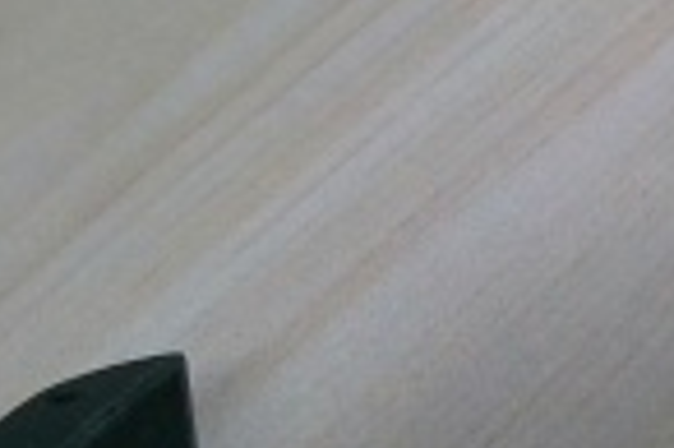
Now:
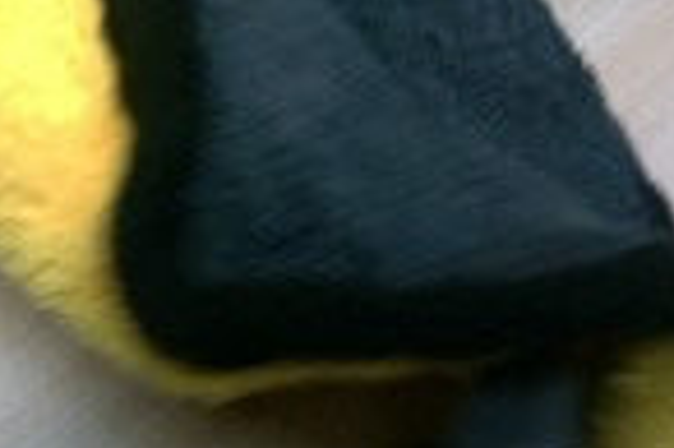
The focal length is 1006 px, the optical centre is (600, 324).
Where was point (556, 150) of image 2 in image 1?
out of view
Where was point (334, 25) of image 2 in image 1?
out of view
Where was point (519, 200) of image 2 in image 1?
out of view
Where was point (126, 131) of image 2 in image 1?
out of view
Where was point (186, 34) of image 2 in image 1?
out of view
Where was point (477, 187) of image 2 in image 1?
out of view
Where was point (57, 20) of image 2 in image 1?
out of view
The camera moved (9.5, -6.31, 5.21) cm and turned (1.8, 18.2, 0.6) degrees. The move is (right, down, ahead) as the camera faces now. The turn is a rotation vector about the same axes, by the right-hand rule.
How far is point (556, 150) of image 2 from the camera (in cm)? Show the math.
In image 1: out of view, so can't triangulate
Depth ≈ 11.5 cm
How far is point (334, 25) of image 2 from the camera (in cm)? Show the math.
In image 1: out of view, so can't triangulate
Depth ≈ 10.3 cm
